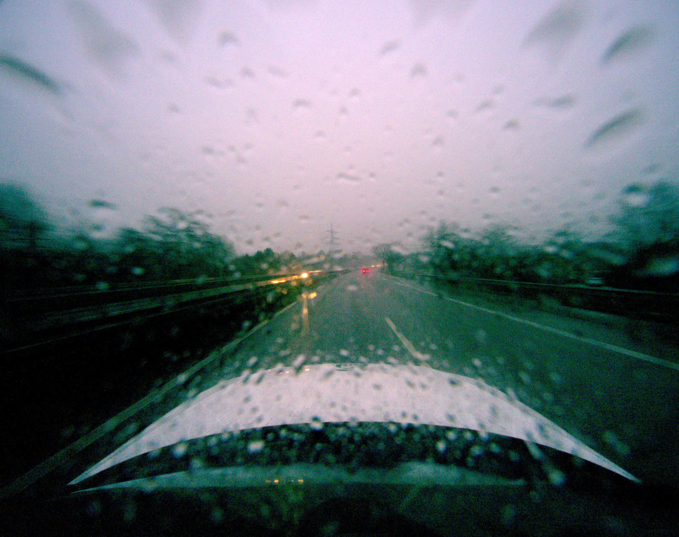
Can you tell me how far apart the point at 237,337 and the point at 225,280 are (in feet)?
8.70

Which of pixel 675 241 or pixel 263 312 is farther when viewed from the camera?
pixel 675 241

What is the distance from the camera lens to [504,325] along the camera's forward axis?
6.70m

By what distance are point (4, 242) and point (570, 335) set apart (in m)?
28.8

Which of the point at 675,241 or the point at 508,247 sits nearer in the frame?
the point at 675,241

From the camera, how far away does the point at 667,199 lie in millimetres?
10707

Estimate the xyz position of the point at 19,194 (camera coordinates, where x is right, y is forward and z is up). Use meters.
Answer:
(-24.92, 19.48, 5.47)

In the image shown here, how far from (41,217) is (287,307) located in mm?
20891

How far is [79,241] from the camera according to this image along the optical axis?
1943 cm

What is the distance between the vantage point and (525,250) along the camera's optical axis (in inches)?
860

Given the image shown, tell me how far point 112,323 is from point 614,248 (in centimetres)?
1805

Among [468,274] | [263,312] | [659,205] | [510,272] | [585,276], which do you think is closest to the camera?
[263,312]

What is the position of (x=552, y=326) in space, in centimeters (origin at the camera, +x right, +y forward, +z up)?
(533, 650, -150)

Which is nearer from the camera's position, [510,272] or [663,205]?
[663,205]

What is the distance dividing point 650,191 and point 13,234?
3488 cm

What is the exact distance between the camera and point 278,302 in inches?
448

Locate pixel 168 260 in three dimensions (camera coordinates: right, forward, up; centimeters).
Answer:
(-2080, 3015, 78)

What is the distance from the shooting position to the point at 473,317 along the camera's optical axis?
780cm

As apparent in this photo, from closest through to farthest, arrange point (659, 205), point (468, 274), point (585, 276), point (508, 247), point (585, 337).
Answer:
point (585, 337), point (659, 205), point (508, 247), point (468, 274), point (585, 276)

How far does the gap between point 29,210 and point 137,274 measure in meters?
9.82

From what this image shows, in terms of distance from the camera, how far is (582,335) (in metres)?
5.65

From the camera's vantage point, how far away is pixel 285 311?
9383mm

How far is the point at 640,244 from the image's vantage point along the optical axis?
1128 cm
